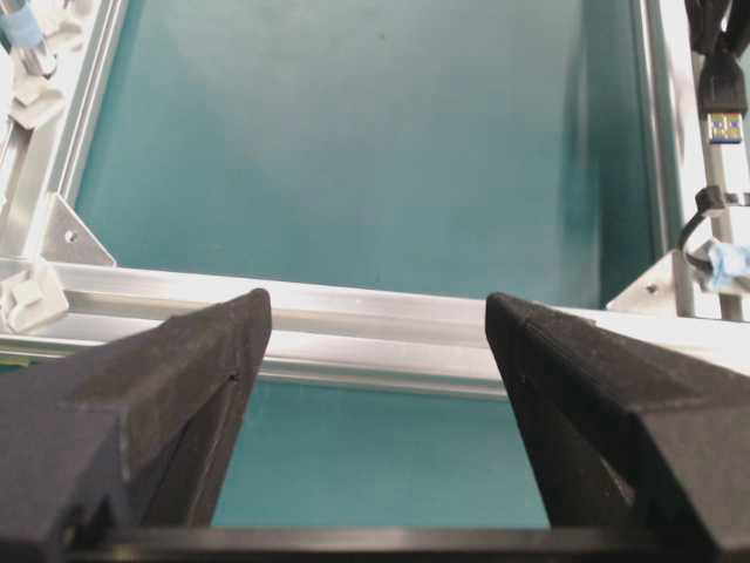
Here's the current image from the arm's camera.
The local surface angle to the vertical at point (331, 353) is 89 degrees.
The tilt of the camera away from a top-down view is 23 degrees.
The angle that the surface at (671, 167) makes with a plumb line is 7 degrees.
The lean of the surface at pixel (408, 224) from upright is 90 degrees.
